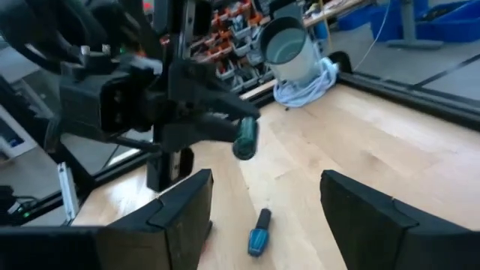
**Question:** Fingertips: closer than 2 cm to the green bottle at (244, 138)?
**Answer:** no

